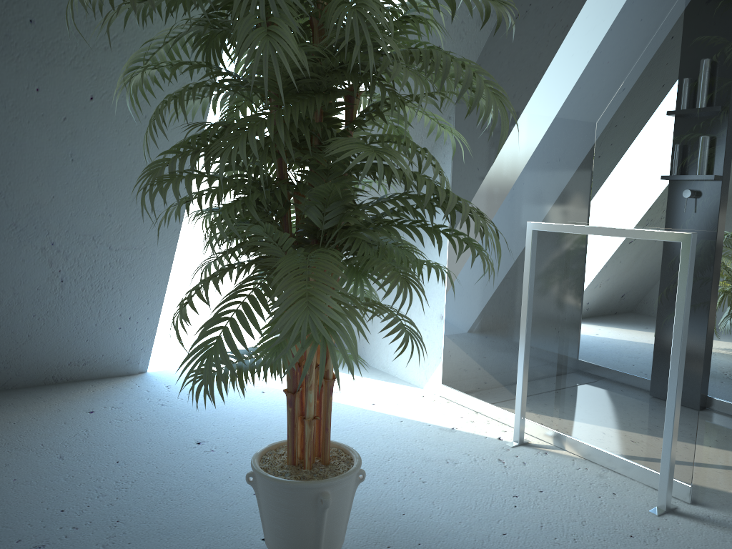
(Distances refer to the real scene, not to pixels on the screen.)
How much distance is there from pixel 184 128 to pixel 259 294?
3.91 ft

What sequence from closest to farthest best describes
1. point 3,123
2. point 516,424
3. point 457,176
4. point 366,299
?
point 366,299 < point 3,123 < point 516,424 < point 457,176

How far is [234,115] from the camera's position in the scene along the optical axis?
1727mm

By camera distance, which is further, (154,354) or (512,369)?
(154,354)

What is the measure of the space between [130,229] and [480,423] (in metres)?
1.66

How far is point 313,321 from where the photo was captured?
1.11m

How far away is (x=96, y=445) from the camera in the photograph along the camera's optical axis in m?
2.32

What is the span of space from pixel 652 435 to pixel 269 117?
165 centimetres

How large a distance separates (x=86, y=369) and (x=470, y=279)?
73.8 inches

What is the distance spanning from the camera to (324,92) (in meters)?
1.60

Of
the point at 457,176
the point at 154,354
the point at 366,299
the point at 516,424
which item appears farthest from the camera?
the point at 154,354

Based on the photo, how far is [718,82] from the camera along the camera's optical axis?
1886 millimetres

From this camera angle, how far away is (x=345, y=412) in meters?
2.76

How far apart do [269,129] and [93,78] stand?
3.62ft

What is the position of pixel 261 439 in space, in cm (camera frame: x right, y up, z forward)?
(-40, -63, 242)

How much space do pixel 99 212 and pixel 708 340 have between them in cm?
270

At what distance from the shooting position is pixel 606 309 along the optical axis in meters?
2.24

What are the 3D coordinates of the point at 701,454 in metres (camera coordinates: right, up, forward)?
(1.28, -0.69, 2.43)

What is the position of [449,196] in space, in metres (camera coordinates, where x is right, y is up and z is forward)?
(0.18, 0.16, 1.33)

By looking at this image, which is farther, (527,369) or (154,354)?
(154,354)

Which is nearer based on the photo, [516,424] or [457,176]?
[516,424]

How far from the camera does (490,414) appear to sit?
274 cm

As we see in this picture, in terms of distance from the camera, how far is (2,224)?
2.31m
